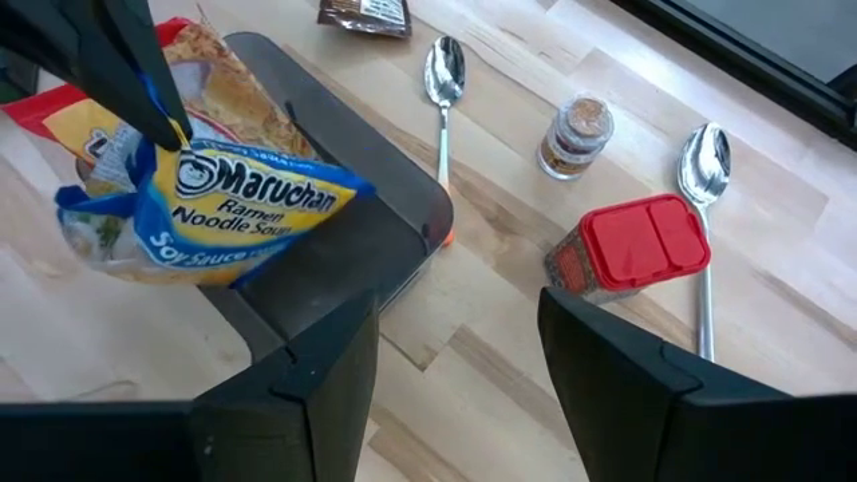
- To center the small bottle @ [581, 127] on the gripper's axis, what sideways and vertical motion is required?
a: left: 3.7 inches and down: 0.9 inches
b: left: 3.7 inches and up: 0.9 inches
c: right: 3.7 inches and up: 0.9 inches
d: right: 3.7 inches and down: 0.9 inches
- c
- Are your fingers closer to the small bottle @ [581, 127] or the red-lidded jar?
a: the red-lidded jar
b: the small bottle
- a
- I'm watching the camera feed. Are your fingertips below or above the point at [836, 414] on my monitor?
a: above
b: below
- a
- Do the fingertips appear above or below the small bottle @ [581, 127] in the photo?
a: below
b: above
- a
